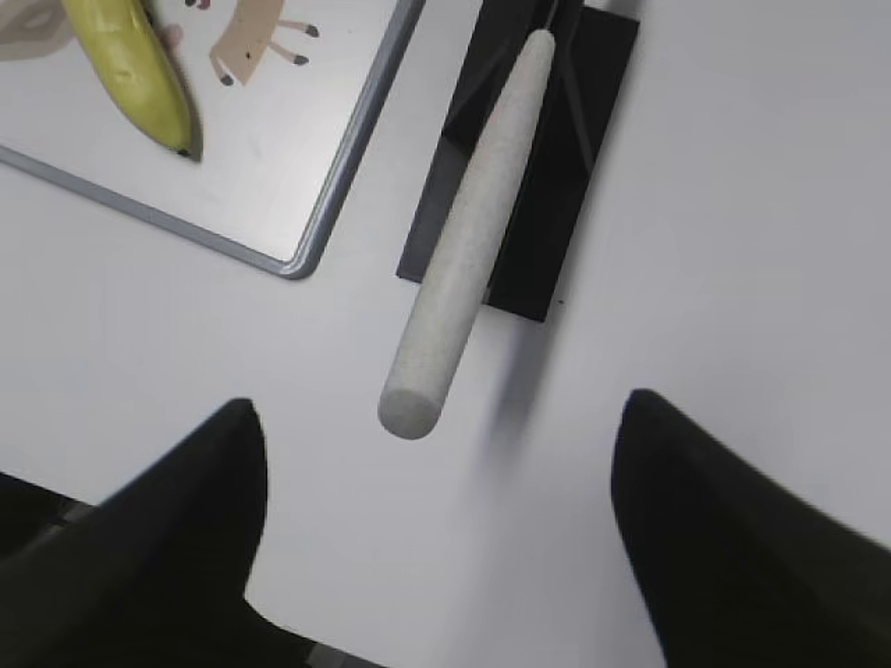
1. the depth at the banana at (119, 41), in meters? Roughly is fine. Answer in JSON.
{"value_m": 0.32}
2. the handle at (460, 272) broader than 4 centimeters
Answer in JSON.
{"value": false}
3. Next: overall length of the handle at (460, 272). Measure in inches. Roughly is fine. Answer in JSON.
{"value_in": 5}
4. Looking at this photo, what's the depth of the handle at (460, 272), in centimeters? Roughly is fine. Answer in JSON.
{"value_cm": 20}
